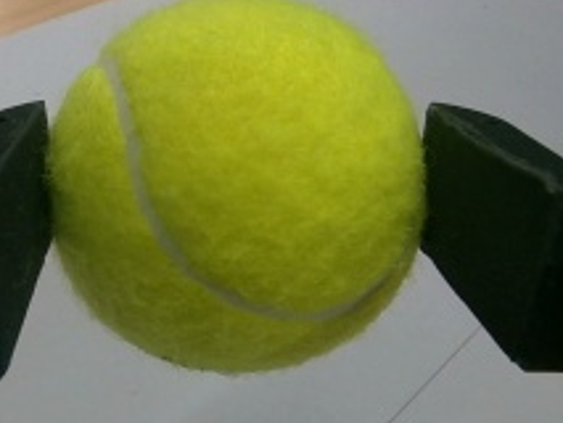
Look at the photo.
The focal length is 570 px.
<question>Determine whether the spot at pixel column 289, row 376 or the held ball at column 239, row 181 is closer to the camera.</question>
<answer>the held ball at column 239, row 181</answer>
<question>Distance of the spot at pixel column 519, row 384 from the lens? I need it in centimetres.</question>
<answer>26.0 centimetres</answer>
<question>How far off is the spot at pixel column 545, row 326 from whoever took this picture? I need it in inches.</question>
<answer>3.5 inches</answer>
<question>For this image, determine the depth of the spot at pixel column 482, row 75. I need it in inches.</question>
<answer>16.0 inches</answer>
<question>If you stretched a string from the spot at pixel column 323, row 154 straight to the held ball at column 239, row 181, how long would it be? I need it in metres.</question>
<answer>0.014 metres</answer>
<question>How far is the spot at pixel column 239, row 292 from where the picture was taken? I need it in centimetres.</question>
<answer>9.2 centimetres</answer>
